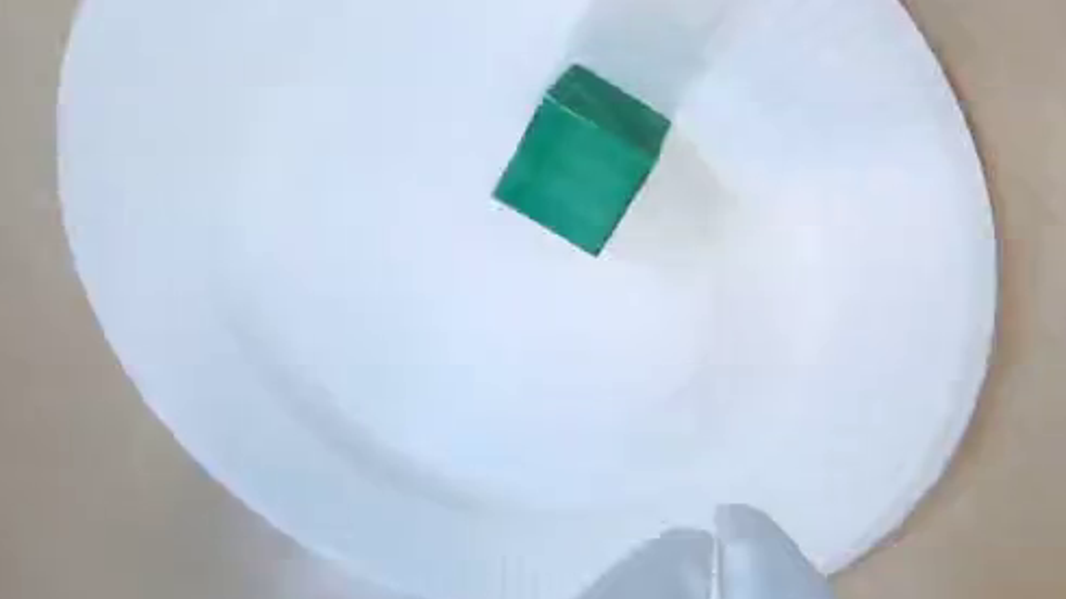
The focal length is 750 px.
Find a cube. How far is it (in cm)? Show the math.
Location: (587, 150)
Edges: (528, 126), (637, 190)
Size in the image = √((637 - 528)² + (190 - 126)²) = 126 px
Actual size ≈ 1.9 cm
Distance from the camera = focal length × actual size / size in the image = 750 × 1.9 / 126 = 11.3 cm
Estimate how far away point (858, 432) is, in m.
0.146
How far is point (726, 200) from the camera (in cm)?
13.0
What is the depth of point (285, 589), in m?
0.218
